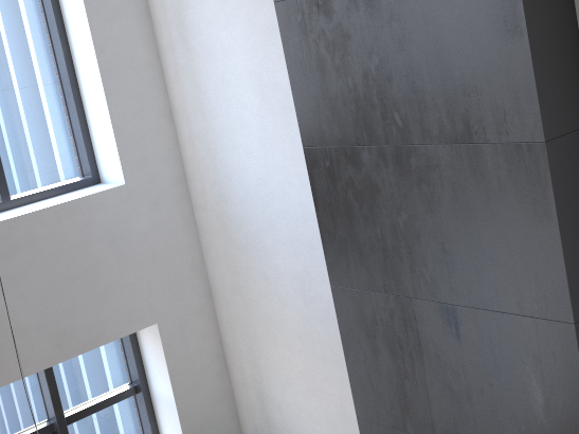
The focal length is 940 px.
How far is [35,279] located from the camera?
576 centimetres

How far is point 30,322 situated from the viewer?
5753 millimetres

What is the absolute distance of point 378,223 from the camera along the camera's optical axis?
4437mm

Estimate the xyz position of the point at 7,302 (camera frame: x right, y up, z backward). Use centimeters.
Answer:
(-166, -50, -566)

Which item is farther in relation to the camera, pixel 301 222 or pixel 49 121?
pixel 49 121

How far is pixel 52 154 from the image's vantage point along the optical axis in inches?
247

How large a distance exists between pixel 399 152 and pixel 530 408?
123 centimetres

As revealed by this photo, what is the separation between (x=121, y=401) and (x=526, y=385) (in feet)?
11.5

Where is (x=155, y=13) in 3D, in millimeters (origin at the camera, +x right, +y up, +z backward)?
(-877, 1329, -6080)

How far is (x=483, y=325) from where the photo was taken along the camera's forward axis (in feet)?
13.4

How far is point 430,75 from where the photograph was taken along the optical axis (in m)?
3.90

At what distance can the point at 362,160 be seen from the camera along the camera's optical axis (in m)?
4.40

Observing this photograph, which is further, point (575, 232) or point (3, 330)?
point (3, 330)

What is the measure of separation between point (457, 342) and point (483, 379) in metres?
0.19

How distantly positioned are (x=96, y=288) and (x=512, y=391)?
293 cm

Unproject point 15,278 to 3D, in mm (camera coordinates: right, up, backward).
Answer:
(-1627, -363, -5678)

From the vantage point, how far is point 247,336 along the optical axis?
6.31 meters

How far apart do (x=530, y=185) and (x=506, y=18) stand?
0.66 metres

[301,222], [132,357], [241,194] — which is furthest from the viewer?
[132,357]

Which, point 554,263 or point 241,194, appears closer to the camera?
point 554,263

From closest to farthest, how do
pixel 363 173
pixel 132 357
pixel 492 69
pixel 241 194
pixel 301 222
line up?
pixel 492 69
pixel 363 173
pixel 301 222
pixel 241 194
pixel 132 357

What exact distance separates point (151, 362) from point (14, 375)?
1058 mm

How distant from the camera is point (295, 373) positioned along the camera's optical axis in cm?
597
